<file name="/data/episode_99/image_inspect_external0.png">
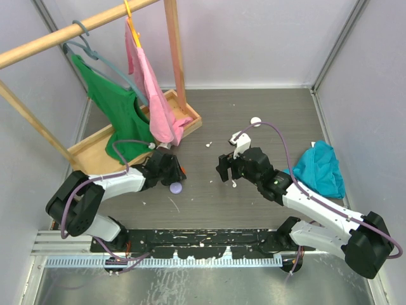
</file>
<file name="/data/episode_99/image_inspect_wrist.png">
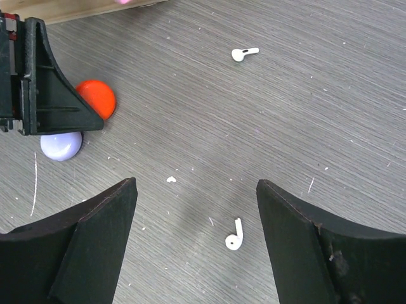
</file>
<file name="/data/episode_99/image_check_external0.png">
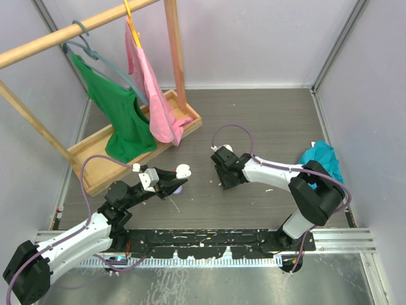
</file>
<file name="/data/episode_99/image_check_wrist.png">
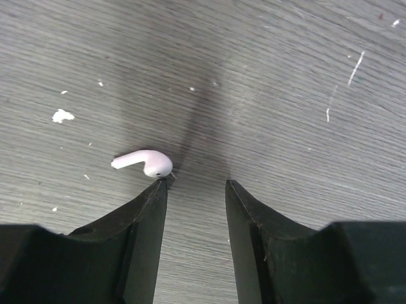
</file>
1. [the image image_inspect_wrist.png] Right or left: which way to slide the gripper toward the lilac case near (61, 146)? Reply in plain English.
The lilac case near (61, 146)? left.
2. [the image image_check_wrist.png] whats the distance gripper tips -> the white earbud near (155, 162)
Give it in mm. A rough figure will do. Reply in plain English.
The fingertips are 28 mm from the white earbud near (155, 162).
